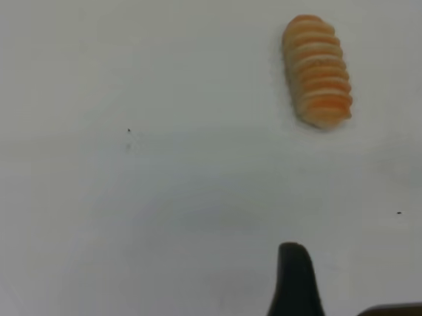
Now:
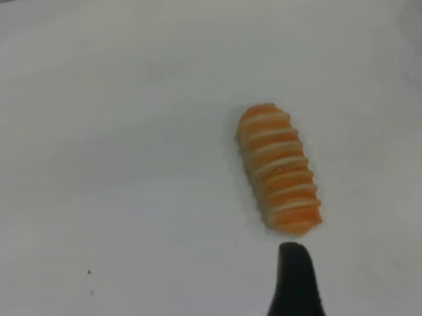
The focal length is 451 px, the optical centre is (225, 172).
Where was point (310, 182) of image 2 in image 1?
[345, 79]
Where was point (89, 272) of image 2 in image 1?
[129, 130]
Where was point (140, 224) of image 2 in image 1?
[181, 103]
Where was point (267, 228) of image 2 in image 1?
[298, 120]
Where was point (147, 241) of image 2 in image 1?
[185, 117]
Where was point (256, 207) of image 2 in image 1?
[290, 104]
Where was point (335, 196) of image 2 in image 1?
[366, 104]
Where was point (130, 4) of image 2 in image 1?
out of view
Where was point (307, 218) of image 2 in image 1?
[337, 106]
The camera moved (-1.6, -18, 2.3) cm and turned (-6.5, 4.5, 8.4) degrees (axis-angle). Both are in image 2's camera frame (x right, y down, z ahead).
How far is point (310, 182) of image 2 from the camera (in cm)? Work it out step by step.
In image 1: (345, 79)
Lens distortion: small
Without the rotation = (345, 79) rotated by (6.5, -4.5, -8.4) degrees = (292, 12)
Shift in y = 12 - 182 = -170 px
Pixels from centre = 12 - 172 = -160 px
Depth = (focal length * move down - pixels from centre * move ahead) / shift = (451 * (-18) - (-160) * 2.3) / (-170) = (-8118 - (-368)) / (-170) = -7750 / (-170) = 45.6 cm
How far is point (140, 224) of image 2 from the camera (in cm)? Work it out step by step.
In image 1: (181, 103)
Lens distortion: small
Without the rotation = (181, 103) rotated by (6.5, -4.5, -8.4) degrees = (130, 59)
Shift in y = 59 - 224 = -165 px
Pixels from centre = 59 - 172 = -113 px
Depth = (focal length * move down - pixels from centre * move ahead) / shift = (451 * (-18) - (-113) * 2.3) / (-165) = (-8118 - (-259.9)) / (-165) = -7858.1 / (-165) = 47.6 cm
